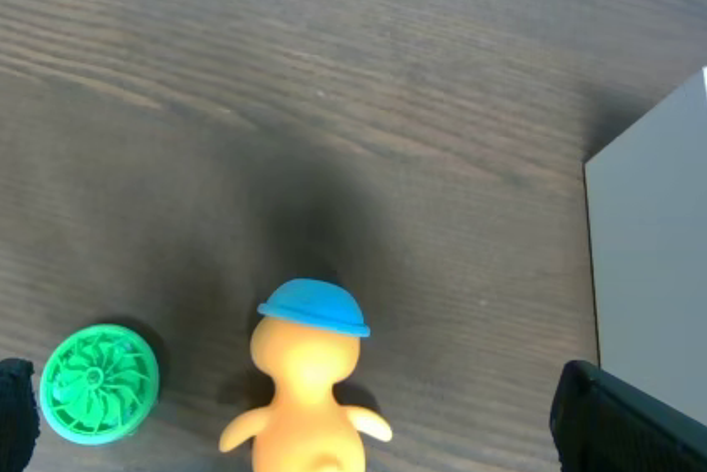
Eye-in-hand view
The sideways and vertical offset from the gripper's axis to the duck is 1 cm to the right and 12 cm down.
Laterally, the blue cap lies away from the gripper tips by 1 cm to the right.
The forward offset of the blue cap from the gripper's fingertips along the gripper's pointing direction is 13 cm.
